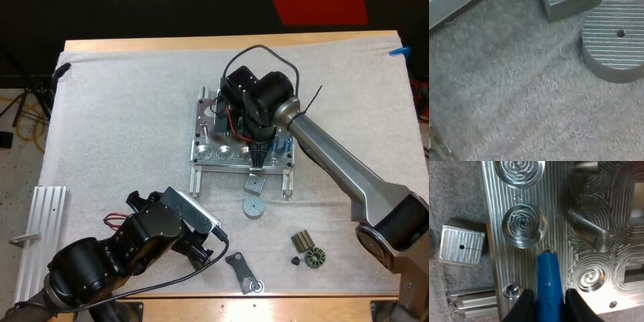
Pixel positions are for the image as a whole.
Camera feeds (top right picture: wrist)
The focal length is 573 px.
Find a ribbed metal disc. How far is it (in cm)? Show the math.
Location: (619, 39)
Endpoints: (620, 0), (620, 82)
Apparent size = 82 − 0 = 82 px
Physical size ≈ 5.4 cm
Distance from the camera = focal length × physical size / apparent size = 573 × 5.4 / 82 = 37.7 cm
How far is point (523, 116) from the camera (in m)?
0.385
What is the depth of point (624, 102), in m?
0.381
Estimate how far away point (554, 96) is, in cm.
38.9
